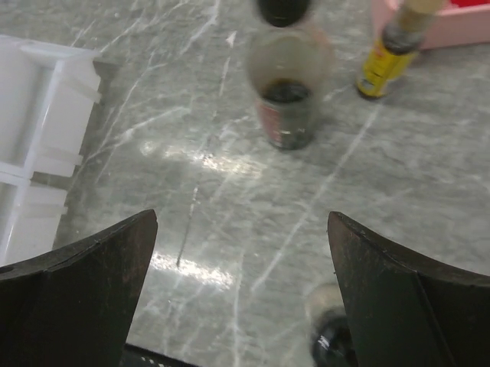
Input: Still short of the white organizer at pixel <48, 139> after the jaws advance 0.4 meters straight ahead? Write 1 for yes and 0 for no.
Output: 0
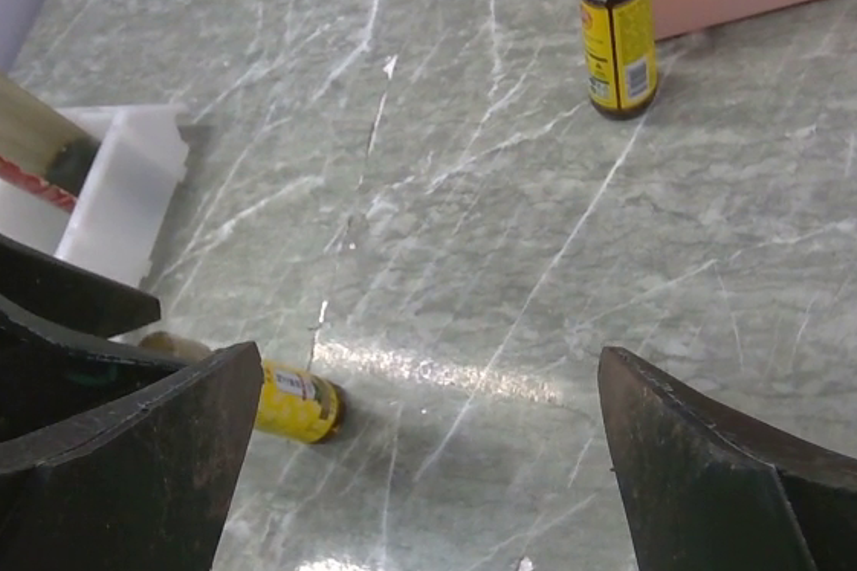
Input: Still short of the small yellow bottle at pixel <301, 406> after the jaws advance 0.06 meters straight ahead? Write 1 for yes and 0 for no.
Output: 1
